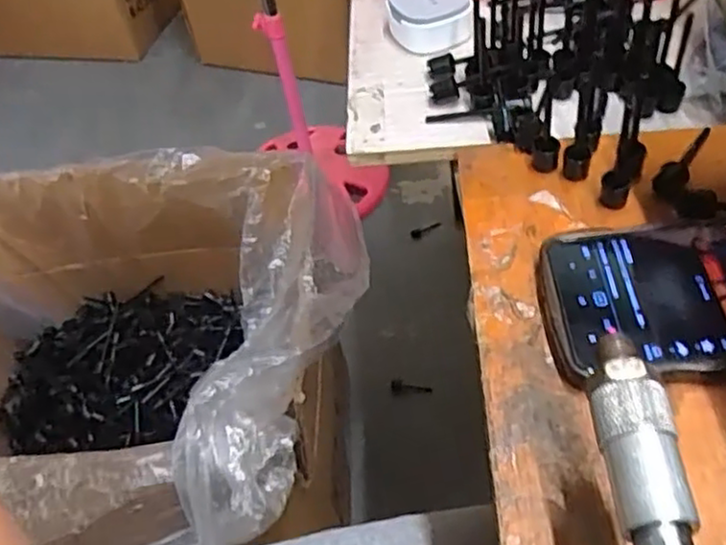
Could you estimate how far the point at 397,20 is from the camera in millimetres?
453

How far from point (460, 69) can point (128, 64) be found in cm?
160.2

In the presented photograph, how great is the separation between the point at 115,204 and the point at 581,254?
0.671 meters

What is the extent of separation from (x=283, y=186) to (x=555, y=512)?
56.5cm

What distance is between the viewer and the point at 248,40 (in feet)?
5.386

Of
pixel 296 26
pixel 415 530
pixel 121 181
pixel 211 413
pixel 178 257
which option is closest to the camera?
pixel 415 530

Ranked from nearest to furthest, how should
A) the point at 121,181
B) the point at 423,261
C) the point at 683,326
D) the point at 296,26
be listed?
the point at 683,326, the point at 121,181, the point at 423,261, the point at 296,26

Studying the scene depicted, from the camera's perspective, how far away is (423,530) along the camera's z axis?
0.465m

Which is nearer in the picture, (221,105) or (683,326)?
(683,326)

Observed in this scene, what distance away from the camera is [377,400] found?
1116mm

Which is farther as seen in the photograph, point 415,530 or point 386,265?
point 386,265

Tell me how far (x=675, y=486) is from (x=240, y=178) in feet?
2.142

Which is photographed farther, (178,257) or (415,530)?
(178,257)

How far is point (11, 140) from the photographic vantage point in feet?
6.239

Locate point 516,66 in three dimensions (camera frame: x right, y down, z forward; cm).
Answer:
(9.2, -12.4, 40.4)

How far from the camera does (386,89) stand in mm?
443

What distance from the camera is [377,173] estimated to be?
138.4cm

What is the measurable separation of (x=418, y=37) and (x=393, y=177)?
0.948m

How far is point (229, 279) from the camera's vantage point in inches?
38.64

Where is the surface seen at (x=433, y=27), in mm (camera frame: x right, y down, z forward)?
(46, -162, 446)

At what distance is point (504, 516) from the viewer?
0.271 m

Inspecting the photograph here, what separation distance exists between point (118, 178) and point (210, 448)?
0.404 m

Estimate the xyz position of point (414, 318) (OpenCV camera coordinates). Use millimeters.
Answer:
(88, 73, 1174)
